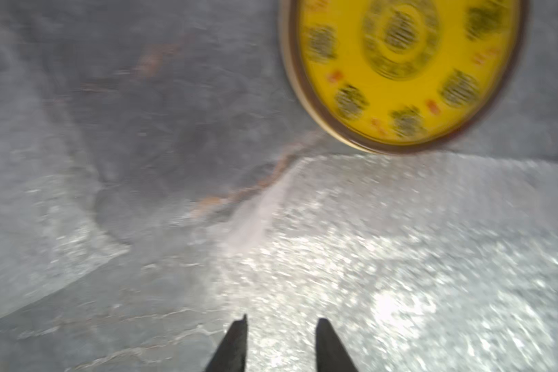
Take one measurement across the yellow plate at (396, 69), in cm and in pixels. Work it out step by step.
True size ≈ 14.6 cm
Edge pixels: (288, 76), (506, 76)
Size in pixels = 506 - 288 = 218 px
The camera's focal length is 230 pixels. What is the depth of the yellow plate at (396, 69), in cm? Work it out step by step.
Distance from the camera = focal length × true size / size in pixels = 230 × 14.6 / 218 = 15.4 cm
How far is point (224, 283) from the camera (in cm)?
19.1
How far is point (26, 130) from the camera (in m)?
0.163
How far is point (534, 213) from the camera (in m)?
0.200
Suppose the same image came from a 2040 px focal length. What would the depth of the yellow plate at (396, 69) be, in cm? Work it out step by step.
Distance from the camera = focal length × true size / size in pixels = 2040 × 14.6 / 218 = 136.6 cm
